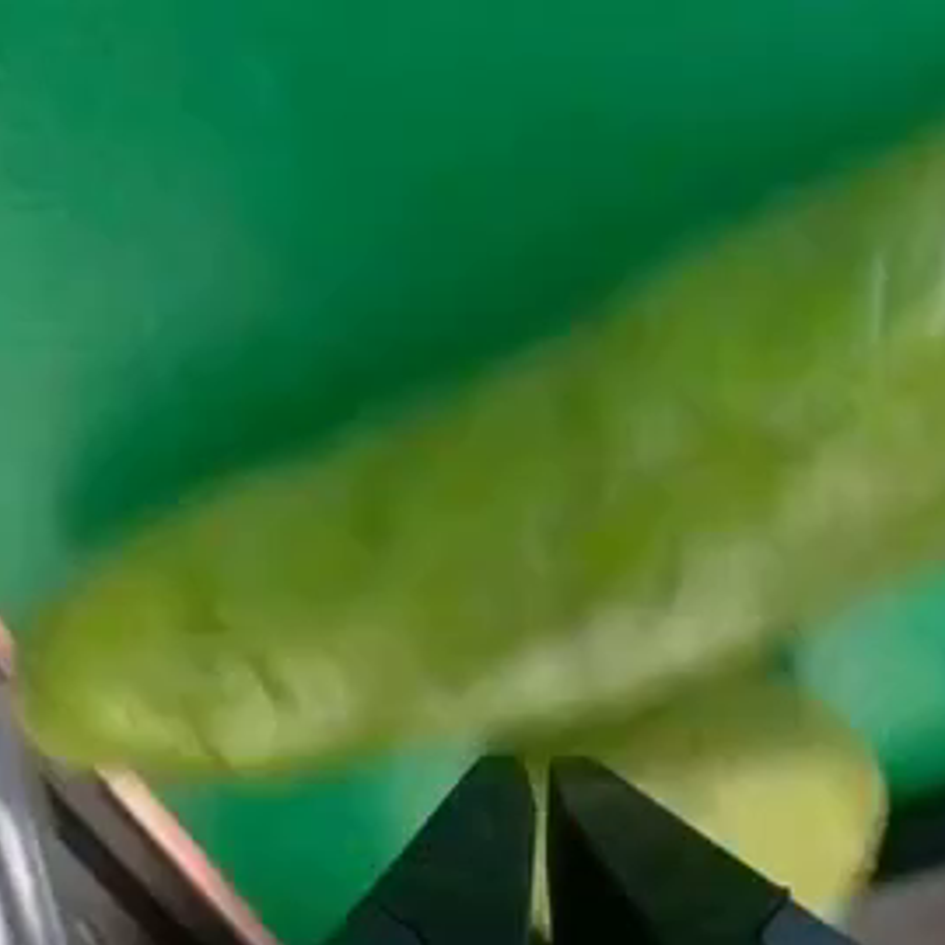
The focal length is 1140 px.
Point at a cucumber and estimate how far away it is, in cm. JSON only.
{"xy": [775, 442], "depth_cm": 12.4}
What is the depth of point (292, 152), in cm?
13.7
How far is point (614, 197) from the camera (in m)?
0.14
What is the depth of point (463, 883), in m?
0.08
